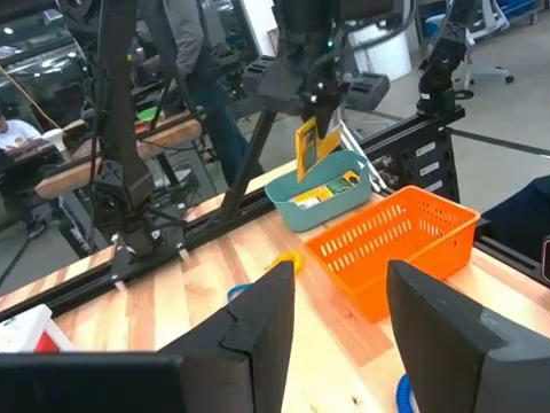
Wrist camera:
Q: Distance from the point at 34,343 to the point at 127,166?
Options: 3 in | 6 in | 12 in | 23 in
A: 12 in
Q: Which is the more distant of the point at 402,240 and the point at 510,142?
Options: the point at 510,142 | the point at 402,240
A: the point at 510,142
Q: What's the camera depth reading for the point at 383,155?
Options: 12 in | 58 in | 27 in | 125 in
A: 27 in
Q: Compute the depth of the point at 119,272 in camera coordinates.
Options: 10 in | 24 in | 15 in | 6 in
A: 24 in
